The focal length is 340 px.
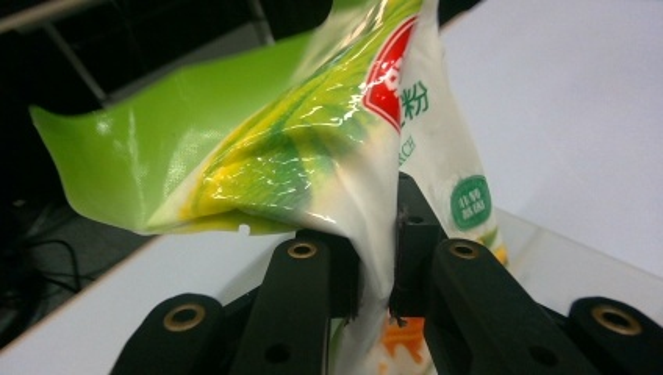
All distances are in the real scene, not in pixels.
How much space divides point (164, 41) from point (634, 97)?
1584mm

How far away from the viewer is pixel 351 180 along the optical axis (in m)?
0.082

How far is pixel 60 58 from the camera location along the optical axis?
1.209 meters

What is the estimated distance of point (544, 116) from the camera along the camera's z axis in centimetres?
29.5

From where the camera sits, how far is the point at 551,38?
0.388 m

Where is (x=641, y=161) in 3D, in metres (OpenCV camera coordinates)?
(0.219, -0.019, 0.238)

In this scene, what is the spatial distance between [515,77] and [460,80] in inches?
2.09

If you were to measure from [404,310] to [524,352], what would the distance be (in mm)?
39

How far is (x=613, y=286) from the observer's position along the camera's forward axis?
18.3cm

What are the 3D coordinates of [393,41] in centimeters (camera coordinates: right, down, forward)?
(1.6, -3.8, 8.7)

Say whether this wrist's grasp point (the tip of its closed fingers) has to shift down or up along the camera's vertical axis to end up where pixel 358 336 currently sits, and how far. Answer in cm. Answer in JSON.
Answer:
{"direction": "down", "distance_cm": 2.9}

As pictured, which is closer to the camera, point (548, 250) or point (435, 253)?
point (435, 253)

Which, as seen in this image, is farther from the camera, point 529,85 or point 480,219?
point 529,85

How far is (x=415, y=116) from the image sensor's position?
10.2cm

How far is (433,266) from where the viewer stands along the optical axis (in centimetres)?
6.9

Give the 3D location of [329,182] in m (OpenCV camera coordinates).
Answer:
(-0.001, -0.001, 0.081)

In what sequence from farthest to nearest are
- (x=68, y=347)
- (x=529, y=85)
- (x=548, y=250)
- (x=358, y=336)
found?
(x=529, y=85), (x=68, y=347), (x=548, y=250), (x=358, y=336)

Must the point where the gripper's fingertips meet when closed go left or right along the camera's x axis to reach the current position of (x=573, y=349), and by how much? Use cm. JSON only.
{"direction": "right", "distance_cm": 2.3}

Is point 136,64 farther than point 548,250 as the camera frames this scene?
Yes

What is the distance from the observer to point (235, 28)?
1.558 metres

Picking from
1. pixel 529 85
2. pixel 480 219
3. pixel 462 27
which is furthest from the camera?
pixel 462 27

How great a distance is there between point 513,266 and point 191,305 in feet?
0.654

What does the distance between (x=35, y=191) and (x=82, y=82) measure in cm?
69.0

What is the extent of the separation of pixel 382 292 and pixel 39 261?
5.826 feet

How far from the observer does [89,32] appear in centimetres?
123.5

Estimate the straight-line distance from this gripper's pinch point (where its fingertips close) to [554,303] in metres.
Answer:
0.143

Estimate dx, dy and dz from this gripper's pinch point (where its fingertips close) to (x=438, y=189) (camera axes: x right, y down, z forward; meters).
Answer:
(0.027, -0.007, 0.004)
